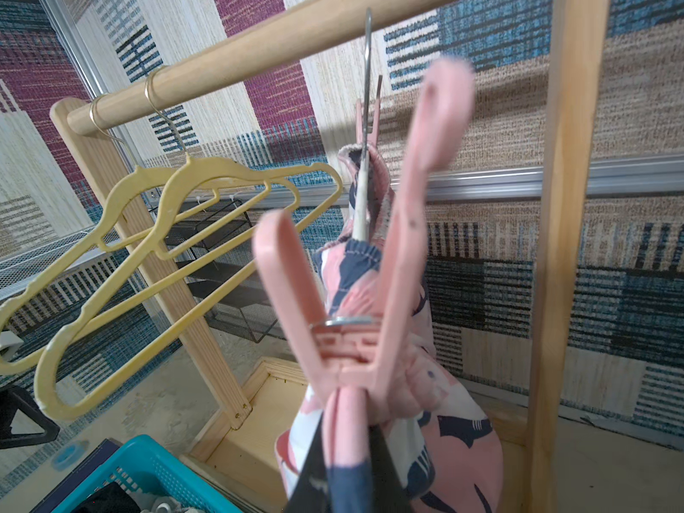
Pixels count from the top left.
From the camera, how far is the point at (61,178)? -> Roughly 28.3 in.
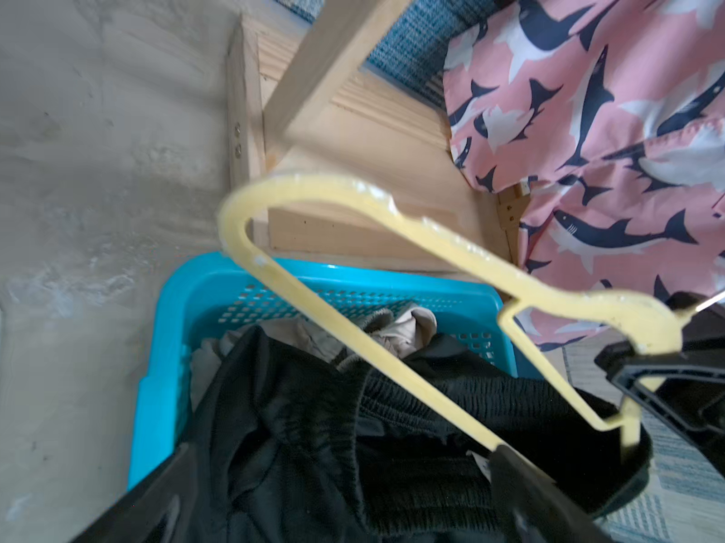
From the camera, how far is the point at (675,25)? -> Roughly 13.1 in.
